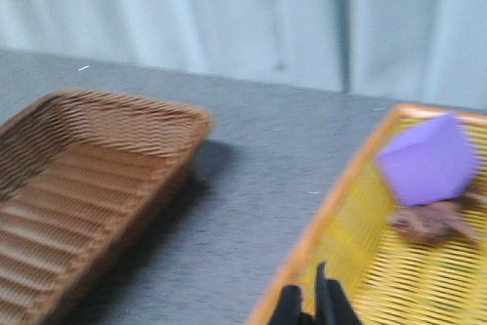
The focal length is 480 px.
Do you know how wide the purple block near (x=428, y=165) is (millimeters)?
Maybe 84 mm.
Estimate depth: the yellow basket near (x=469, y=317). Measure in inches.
15 in from the camera.
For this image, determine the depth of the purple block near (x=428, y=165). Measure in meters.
It's roughly 0.43 m from the lens.
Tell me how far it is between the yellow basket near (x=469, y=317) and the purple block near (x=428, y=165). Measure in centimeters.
About 13 cm, straight-line.
